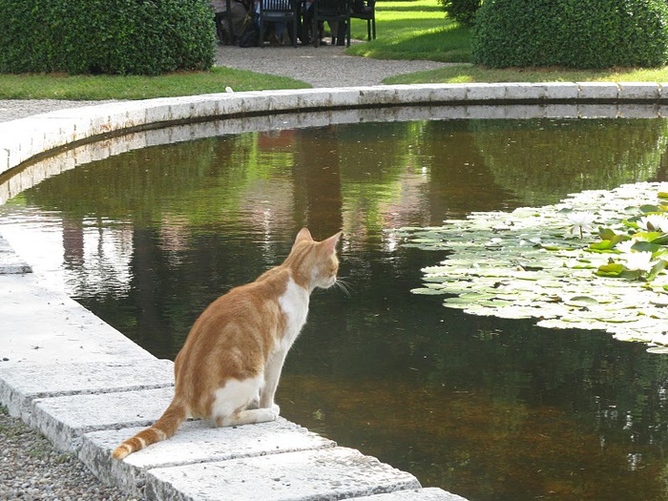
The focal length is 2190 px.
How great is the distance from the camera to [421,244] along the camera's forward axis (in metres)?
12.8

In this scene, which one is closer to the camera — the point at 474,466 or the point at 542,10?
the point at 474,466

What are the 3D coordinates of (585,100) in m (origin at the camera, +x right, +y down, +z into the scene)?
(3.02, -1.80, 26.33)

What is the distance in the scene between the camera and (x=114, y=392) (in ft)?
24.2

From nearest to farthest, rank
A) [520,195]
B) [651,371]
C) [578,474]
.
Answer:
1. [578,474]
2. [651,371]
3. [520,195]

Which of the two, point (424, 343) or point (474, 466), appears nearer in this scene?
point (474, 466)

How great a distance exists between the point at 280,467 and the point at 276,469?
0.13 ft

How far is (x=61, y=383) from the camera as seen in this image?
24.5 ft

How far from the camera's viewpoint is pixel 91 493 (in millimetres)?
6275

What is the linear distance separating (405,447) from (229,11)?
31147 mm

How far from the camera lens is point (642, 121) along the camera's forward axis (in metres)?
23.5

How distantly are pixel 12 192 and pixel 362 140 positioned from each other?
546 cm

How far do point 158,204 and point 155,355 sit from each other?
597 centimetres

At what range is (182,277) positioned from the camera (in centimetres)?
1160

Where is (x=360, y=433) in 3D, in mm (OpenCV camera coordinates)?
(92, 643, 7704)

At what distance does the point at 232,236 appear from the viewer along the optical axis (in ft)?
43.6

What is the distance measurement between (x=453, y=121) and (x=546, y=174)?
6174 mm

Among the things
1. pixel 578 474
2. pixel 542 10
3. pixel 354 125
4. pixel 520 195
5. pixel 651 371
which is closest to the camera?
pixel 578 474

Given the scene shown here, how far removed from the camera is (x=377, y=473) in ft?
20.1

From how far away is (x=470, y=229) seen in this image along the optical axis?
533 inches

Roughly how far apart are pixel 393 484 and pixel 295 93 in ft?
62.1

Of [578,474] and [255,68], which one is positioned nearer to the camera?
[578,474]

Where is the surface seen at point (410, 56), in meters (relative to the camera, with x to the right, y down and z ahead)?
(1.22, -3.08, 34.89)
